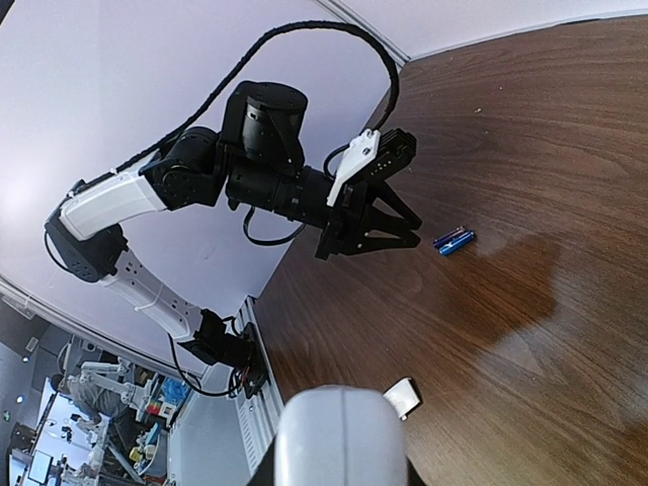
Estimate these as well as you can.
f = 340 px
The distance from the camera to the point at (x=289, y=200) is 32.9 centimetres.
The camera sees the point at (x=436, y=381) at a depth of 29.8 centimetres.
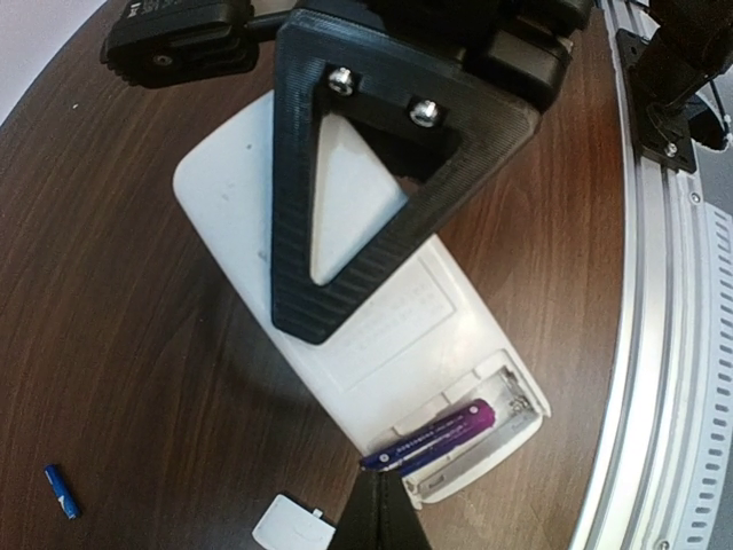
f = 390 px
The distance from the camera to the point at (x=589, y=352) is 21.8 centimetres.
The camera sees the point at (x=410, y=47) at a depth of 7.4 centimetres.
